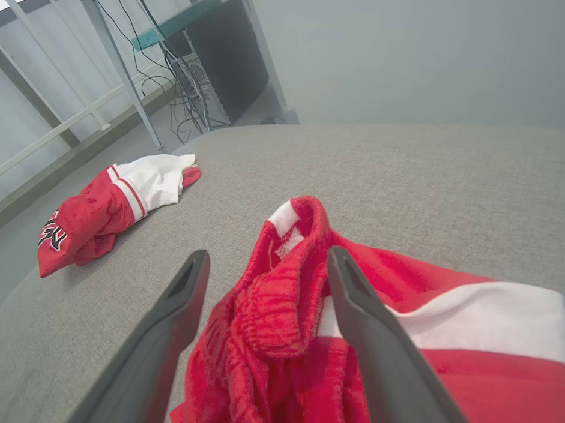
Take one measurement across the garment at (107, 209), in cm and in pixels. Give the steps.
True size ≈ 20.5 cm
Endpoints: (38, 260), (181, 156)
Size in pixels = sqrt((181 - 38)^2 + (260 - 156)^2) = 177 px
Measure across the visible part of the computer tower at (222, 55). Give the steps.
True size ≈ 37.4 cm
Endpoints: (201, 16), (249, 105)
Size in pixels = sqrt((249 - 201)^2 + (105 - 16)^2) = 101 px
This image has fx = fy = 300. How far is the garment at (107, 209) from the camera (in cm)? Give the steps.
Distance = focal length * true size / size in pixels = 300 * 20.5 / 177 = 34.7 cm
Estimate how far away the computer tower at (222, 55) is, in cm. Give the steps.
Distance = focal length * true size / size in pixels = 300 * 37.4 / 101 = 111.1 cm
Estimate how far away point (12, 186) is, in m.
1.401
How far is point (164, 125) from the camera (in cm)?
146.6
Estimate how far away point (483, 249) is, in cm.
17.2
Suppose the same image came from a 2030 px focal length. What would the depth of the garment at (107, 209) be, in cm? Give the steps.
Distance = focal length * true size / size in pixels = 2030 * 20.5 / 177 = 235.1 cm
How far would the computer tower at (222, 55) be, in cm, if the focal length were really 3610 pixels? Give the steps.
Distance = focal length * true size / size in pixels = 3610 * 37.4 / 101 = 1336.8 cm
